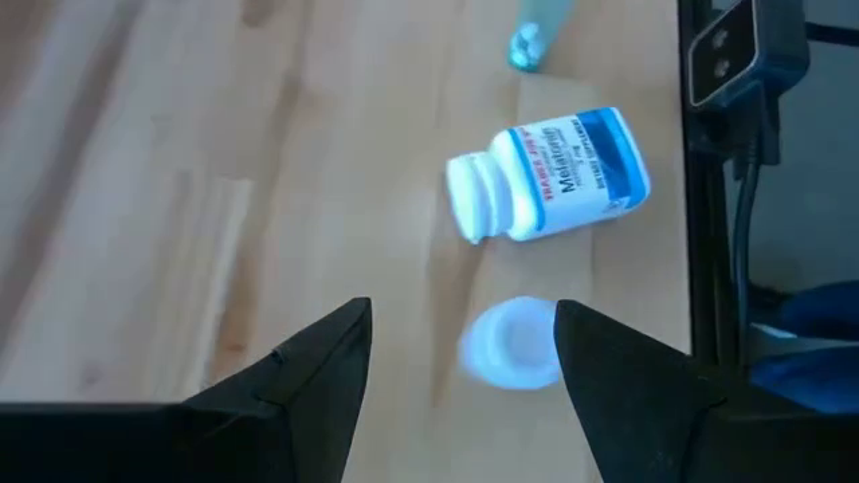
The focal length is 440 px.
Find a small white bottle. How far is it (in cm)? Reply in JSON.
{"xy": [571, 176], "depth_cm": 18.9}
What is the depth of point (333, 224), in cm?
22.0
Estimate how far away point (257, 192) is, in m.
0.22
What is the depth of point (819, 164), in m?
1.18
